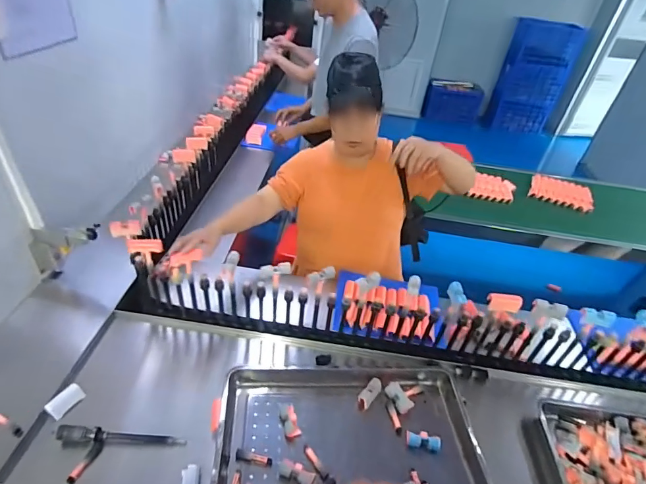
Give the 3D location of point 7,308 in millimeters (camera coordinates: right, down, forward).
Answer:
(-891, 189, 1100)

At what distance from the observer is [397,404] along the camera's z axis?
99.3cm

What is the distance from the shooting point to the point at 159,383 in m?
1.301

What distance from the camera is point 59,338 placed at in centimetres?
118.0

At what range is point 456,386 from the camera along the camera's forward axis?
1019mm

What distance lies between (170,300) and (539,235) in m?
2.402

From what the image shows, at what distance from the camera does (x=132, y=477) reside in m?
0.822

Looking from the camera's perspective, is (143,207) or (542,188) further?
(542,188)

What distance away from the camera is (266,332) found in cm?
116.2

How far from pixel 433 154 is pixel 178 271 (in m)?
0.768

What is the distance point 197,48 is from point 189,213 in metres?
1.256

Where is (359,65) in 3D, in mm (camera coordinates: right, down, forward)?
(109, -518, 1216)

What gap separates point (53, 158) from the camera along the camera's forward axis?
1365mm

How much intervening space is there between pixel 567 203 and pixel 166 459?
7.681 feet

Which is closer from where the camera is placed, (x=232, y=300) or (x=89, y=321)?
(x=232, y=300)

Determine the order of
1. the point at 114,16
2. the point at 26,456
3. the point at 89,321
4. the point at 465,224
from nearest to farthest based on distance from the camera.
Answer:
1. the point at 26,456
2. the point at 89,321
3. the point at 114,16
4. the point at 465,224

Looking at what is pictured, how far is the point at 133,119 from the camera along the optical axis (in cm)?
167.5

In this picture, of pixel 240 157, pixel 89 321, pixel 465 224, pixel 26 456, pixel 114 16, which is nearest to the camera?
pixel 26 456

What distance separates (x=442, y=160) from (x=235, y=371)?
2.775 ft

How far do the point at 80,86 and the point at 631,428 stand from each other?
6.414 feet

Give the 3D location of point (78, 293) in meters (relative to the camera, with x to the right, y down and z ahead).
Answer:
(-0.795, 0.171, 1.274)

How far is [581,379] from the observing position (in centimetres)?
115.0

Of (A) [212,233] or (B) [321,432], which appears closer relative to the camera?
(B) [321,432]
